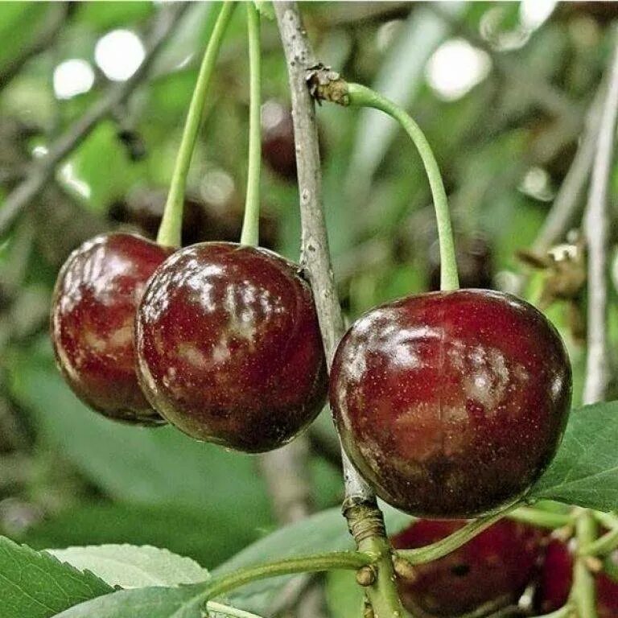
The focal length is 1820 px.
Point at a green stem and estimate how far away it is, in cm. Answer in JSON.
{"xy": [432, 174], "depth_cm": 18.7}
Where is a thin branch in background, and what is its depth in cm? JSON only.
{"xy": [571, 183], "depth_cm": 32.0}
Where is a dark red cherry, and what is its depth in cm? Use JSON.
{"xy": [451, 401], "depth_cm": 17.3}
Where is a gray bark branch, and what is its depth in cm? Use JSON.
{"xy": [599, 247], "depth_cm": 26.4}
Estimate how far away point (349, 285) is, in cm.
39.0
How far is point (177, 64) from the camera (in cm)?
39.2
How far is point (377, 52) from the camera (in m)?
0.43
